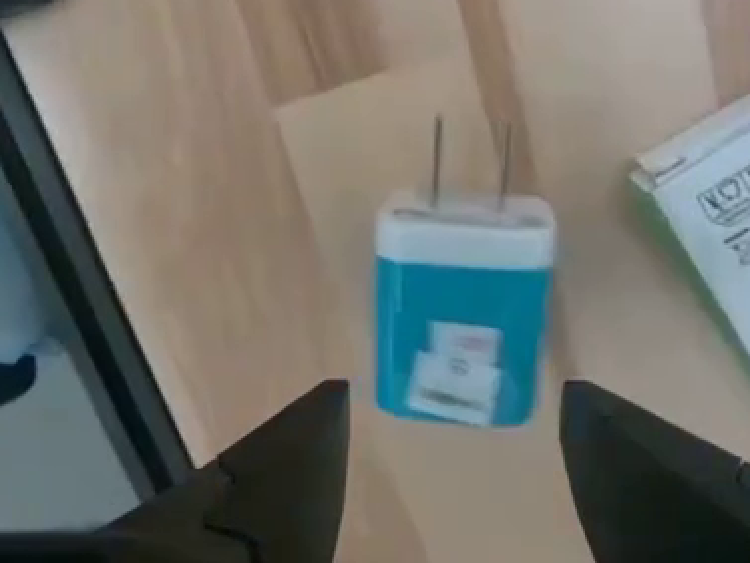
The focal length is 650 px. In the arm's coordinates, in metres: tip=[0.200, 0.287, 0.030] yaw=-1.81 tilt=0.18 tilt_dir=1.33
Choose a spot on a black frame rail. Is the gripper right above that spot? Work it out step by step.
Black frame rail: at (58, 229)
Where the gripper would land: (459, 391)
Error right in the image ≈ -0.097 m
Error up in the image ≈ 0.015 m
Image right, in the arm's axes = (cos(yaw), sin(yaw)) = (cos(-1.81), sin(-1.81)) = (-0.237, -0.972)
Image up, in the arm's axes = (-sin(yaw), cos(yaw)) = (0.972, -0.237)
Move = error right × image right + error up × image up = -0.097 × (-0.237, -0.972) + 0.015 × (0.972, -0.237) = (0.038, 0.091) m
Goal = tip + move = (0.200, 0.287) + (0.038, 0.091) = (0.238, 0.378) m
Length of the move = √(0.038² + 0.091²) = 0.099 m
Lined up (within 0.02 m)? 0.099 ≥ 0.02, so no
